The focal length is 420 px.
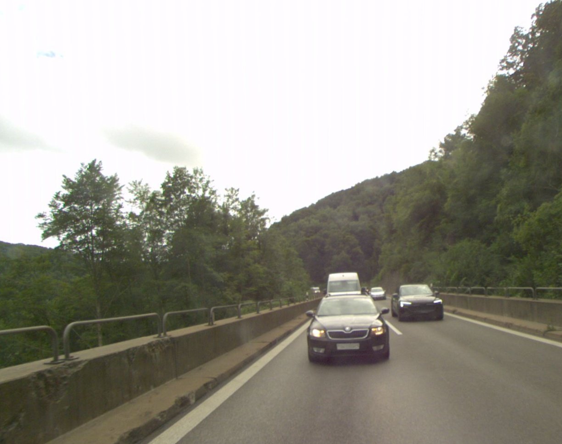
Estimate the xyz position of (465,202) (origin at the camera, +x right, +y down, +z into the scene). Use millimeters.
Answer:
(22157, -2422, 47788)

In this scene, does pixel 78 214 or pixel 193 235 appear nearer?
pixel 78 214

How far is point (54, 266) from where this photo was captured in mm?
50583

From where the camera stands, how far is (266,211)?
259ft

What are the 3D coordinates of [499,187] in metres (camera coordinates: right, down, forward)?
(23.61, -3.82, 42.89)

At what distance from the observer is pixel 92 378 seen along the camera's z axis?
16.5 feet

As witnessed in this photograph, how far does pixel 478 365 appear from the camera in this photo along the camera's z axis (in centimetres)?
772

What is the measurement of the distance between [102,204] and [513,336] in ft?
147

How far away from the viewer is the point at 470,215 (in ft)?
146

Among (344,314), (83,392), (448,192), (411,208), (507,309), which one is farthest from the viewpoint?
(411,208)

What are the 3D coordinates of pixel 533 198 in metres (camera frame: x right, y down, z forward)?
(23.01, -2.34, 35.64)

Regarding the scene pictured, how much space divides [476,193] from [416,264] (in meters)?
10.9

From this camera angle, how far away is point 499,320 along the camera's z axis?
14121mm

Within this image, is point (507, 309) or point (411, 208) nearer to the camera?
point (507, 309)

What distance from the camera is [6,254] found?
178 feet

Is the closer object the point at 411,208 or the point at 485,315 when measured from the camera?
the point at 485,315

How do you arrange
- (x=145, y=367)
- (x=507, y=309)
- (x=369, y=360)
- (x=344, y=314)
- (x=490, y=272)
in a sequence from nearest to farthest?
(x=145, y=367), (x=369, y=360), (x=344, y=314), (x=507, y=309), (x=490, y=272)

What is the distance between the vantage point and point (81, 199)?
166ft

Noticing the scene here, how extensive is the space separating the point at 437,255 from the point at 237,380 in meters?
43.2

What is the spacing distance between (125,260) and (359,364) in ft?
158

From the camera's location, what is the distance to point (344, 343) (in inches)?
313

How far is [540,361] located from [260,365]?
6041 millimetres

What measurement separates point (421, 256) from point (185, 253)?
30299 millimetres
